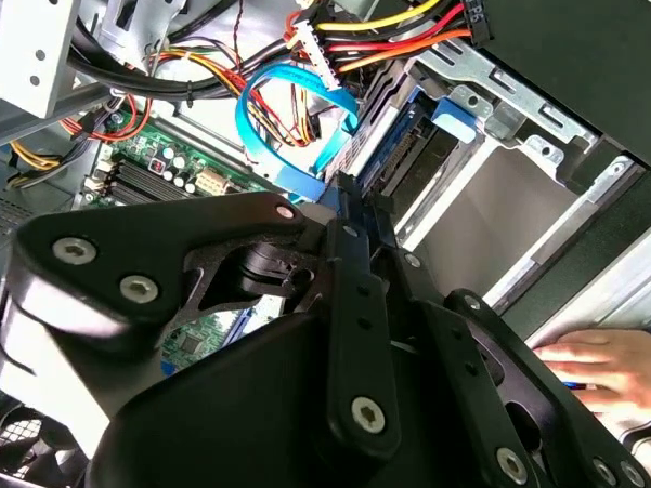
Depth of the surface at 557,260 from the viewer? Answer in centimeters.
17.0cm
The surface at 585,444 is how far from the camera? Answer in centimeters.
8.4cm
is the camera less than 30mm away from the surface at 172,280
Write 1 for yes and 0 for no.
0
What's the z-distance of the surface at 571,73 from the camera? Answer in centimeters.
13.6cm
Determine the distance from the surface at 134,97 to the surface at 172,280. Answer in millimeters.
275mm
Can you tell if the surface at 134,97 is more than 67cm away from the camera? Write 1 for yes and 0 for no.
0
